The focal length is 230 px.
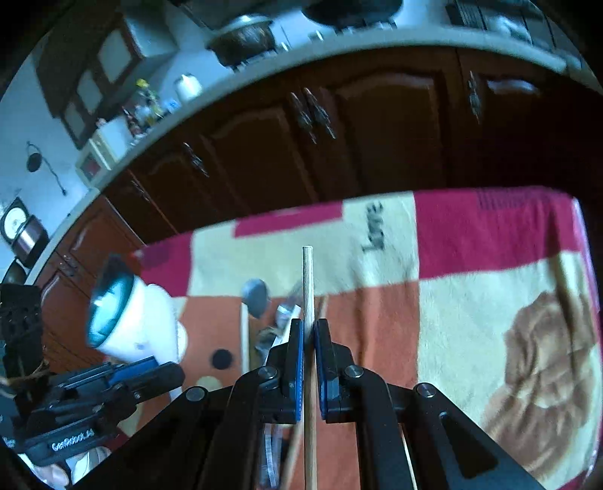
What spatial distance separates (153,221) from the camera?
38.46 inches

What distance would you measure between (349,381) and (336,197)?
673mm

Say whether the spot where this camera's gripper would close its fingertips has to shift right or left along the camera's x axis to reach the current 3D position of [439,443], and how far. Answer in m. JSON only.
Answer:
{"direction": "right", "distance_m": 0.035}

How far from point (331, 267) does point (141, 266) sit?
1.504 feet

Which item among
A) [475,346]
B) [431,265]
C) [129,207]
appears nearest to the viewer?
[475,346]

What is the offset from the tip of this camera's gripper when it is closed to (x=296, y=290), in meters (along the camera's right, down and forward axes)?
(-0.010, -0.009, 0.147)

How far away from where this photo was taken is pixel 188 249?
1.197ft

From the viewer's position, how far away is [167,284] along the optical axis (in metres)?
0.38

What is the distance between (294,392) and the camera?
2.77 inches

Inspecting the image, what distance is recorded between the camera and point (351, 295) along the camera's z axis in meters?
0.24

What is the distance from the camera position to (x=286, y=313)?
0.810 feet

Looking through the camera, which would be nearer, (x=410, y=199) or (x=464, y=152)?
(x=410, y=199)

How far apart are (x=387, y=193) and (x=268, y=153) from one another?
14.48 inches

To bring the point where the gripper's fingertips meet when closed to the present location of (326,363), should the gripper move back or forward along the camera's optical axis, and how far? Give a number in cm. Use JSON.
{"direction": "back", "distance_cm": 4.6}

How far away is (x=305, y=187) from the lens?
0.69 m

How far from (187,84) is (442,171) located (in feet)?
2.98

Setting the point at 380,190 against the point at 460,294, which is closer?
the point at 460,294

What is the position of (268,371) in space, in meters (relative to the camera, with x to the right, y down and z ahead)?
(-0.013, 0.038, 0.079)

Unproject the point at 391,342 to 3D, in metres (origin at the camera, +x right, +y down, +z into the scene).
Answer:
(0.082, 0.070, 0.200)

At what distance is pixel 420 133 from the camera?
45.7 cm

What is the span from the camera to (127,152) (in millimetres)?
638

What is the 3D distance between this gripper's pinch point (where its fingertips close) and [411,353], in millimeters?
120

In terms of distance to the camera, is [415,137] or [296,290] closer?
[296,290]

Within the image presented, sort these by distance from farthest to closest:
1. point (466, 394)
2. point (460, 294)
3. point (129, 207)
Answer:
point (129, 207)
point (460, 294)
point (466, 394)

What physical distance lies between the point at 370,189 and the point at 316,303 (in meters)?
0.50

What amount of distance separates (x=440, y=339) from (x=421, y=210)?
13.6cm

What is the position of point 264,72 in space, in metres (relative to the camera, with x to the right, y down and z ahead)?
(-0.094, -0.463, 0.399)
